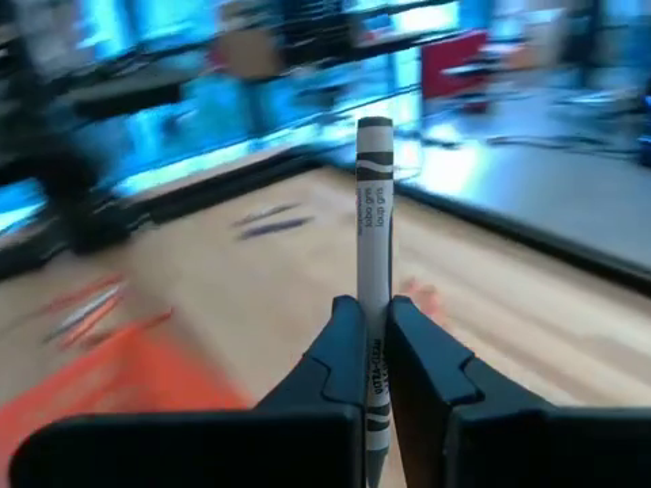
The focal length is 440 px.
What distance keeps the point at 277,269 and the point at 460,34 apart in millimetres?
3570

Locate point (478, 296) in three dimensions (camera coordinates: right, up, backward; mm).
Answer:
(143, -49, -407)

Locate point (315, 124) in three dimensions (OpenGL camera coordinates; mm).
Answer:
(-79, 994, -3651)

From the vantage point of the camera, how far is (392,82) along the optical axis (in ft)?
12.137

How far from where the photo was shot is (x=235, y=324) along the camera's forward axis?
0.425 m

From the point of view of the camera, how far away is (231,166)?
81.7 cm

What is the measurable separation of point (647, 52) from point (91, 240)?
3614mm

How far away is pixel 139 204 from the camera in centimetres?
66.8

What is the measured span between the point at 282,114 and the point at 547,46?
7.693ft

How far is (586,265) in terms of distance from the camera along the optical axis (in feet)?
1.360

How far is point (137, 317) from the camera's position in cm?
45.8

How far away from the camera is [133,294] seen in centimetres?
49.8

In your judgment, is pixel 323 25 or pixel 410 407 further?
pixel 323 25

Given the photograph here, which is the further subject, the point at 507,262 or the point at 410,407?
the point at 507,262

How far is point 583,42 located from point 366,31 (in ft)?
7.151

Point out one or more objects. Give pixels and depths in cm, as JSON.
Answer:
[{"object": "grey crayon", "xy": [373, 204], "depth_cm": 9.8}]

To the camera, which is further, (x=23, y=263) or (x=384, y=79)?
(x=384, y=79)

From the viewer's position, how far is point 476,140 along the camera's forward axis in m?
3.272
